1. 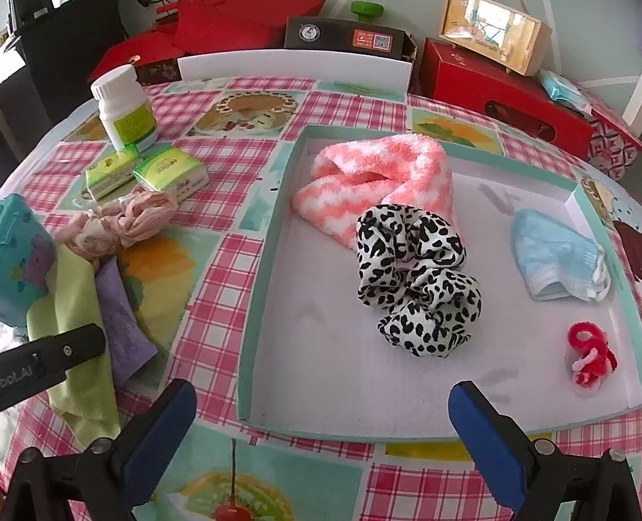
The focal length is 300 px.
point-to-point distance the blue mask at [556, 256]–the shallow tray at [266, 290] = 204 mm
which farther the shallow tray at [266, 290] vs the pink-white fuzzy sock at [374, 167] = the pink-white fuzzy sock
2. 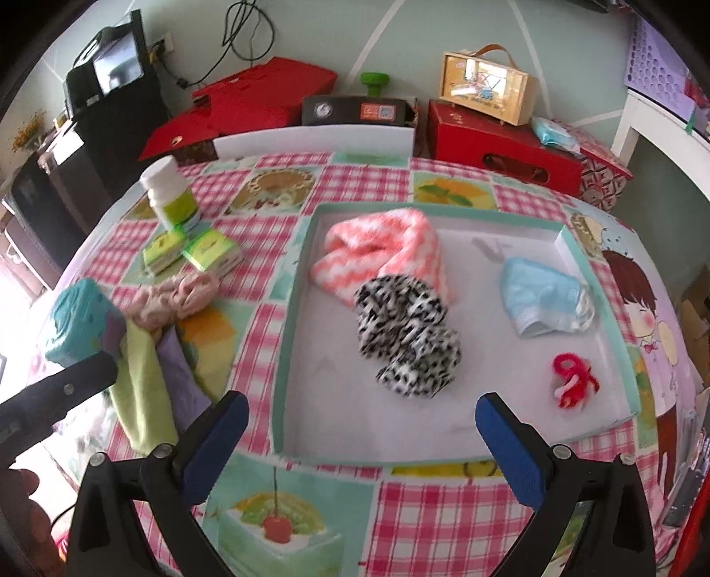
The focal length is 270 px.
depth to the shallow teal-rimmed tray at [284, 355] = 176 mm
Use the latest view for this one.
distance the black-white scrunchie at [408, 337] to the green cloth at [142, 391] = 195 mm
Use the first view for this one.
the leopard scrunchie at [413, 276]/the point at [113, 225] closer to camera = the leopard scrunchie at [413, 276]
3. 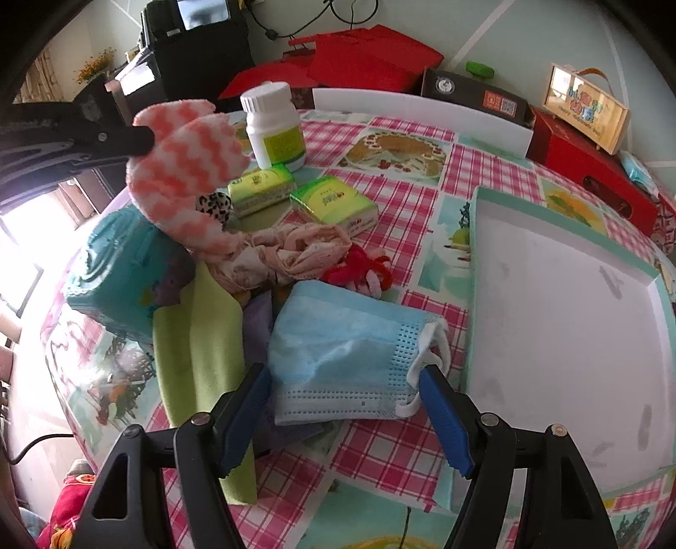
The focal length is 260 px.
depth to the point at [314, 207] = 191 mm
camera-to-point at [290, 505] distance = 107 mm
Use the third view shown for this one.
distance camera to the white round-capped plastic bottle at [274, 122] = 205 mm
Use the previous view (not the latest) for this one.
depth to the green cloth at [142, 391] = 146 mm
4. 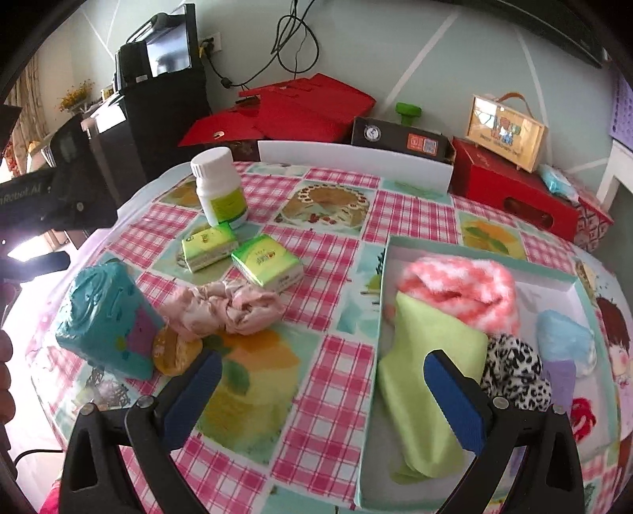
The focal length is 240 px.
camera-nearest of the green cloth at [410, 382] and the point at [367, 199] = the green cloth at [410, 382]
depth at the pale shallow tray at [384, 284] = 195 mm
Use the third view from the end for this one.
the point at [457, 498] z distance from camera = 141 mm
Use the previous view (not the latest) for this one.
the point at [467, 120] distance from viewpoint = 310 mm
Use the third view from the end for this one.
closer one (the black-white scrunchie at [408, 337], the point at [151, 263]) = the black-white scrunchie at [408, 337]
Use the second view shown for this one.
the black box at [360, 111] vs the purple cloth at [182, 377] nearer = the purple cloth
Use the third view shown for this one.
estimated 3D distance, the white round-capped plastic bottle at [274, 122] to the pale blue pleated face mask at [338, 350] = 224 mm
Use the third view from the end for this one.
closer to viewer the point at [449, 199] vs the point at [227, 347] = the point at [227, 347]
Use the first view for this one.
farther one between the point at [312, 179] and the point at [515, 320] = the point at [312, 179]
